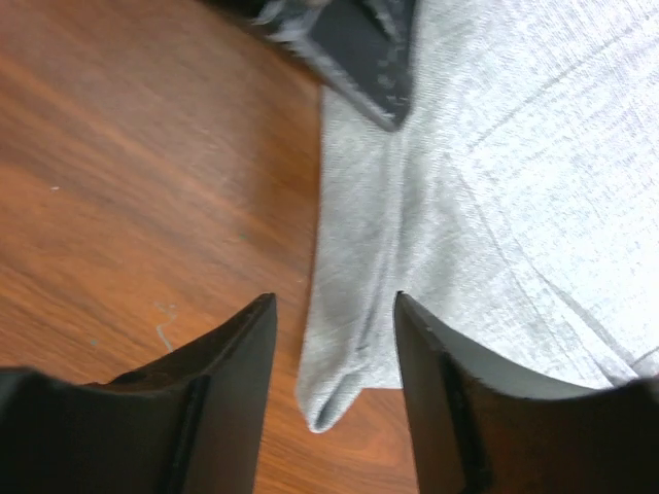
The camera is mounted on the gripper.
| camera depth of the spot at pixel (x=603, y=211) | 8.1 in. |
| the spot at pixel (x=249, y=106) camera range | 6.7 in. |
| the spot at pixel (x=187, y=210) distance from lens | 7.3 in. |
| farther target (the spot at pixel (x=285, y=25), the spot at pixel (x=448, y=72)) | The spot at pixel (x=448, y=72). |
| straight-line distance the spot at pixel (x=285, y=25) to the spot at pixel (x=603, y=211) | 7.5 in. |
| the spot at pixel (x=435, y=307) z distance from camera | 8.7 in. |
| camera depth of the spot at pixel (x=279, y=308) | 8.3 in. |
